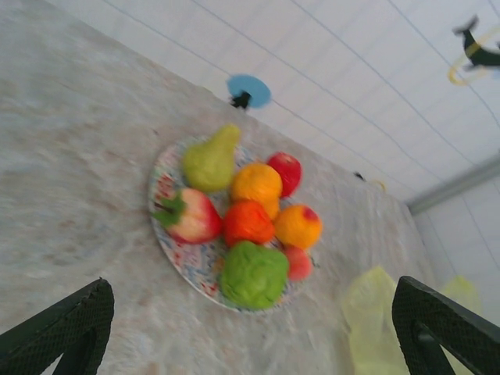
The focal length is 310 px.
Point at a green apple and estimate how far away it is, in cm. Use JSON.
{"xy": [251, 273], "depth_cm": 30.0}
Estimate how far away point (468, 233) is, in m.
0.783
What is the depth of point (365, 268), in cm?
55.5
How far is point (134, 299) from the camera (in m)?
0.281
